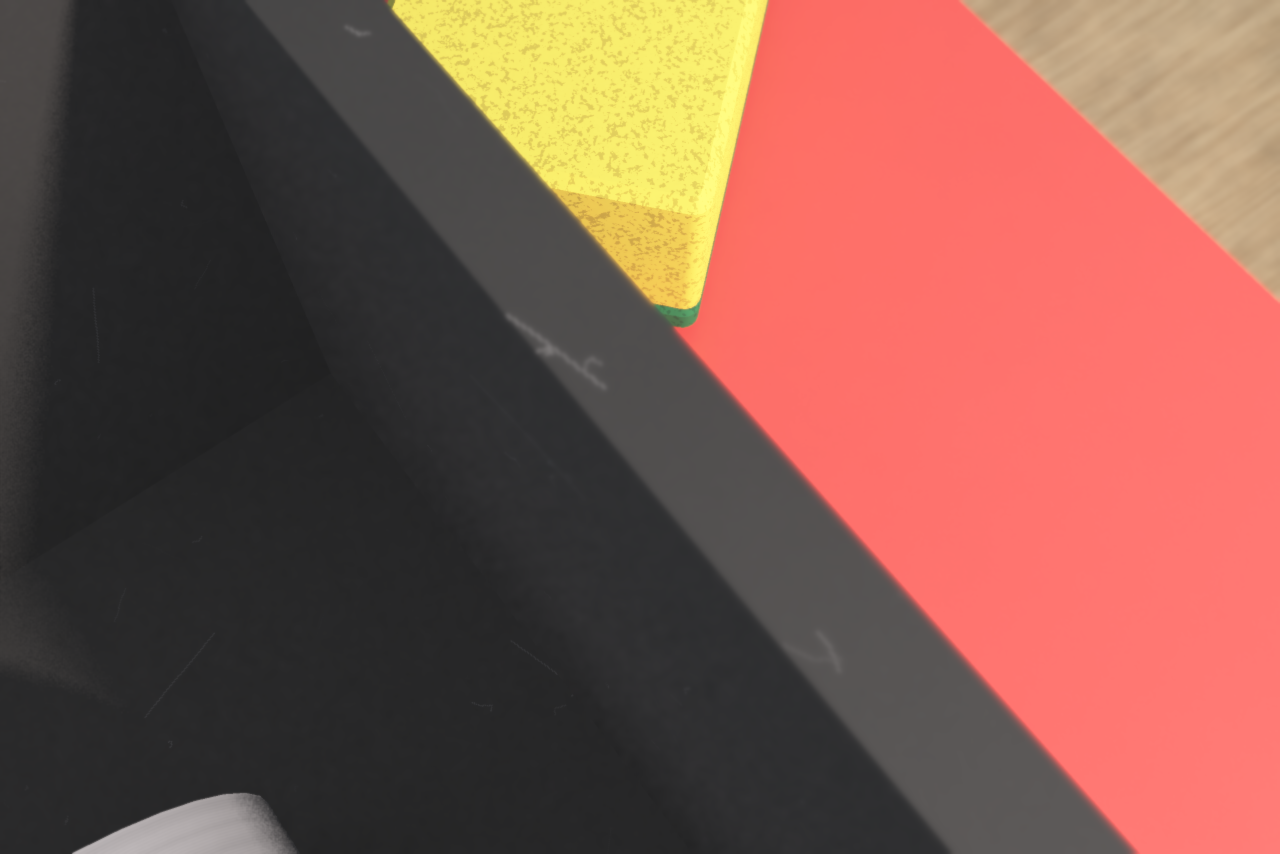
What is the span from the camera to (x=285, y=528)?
0.22 m

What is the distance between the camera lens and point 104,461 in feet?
0.68

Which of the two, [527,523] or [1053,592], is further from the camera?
[1053,592]

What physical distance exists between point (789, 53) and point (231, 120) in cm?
14.0

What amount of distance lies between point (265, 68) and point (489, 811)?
0.12 m

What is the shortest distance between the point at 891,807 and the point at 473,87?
152mm

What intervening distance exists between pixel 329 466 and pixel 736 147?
0.10 m

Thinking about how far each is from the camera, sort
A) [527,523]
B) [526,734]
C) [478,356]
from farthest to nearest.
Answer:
[526,734] → [527,523] → [478,356]

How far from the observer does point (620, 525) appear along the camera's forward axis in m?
0.11

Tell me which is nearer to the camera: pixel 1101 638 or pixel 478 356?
pixel 478 356

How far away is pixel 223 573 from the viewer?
8.42 inches

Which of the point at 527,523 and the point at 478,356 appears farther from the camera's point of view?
the point at 527,523

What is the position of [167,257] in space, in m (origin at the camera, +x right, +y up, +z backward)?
(-0.065, 0.023, -0.178)

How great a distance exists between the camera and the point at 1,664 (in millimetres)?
207

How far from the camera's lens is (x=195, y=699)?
8.08 inches

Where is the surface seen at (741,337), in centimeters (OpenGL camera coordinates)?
(1.9, 1.7, -23.8)

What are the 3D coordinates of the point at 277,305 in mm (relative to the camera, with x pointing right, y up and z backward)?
(-57, 19, -204)

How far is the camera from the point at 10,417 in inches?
7.20

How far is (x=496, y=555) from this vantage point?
7.37 inches

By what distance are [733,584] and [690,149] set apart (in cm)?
12.7

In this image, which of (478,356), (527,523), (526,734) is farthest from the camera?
(526,734)

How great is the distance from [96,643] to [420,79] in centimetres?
13.6

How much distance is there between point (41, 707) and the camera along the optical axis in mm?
204
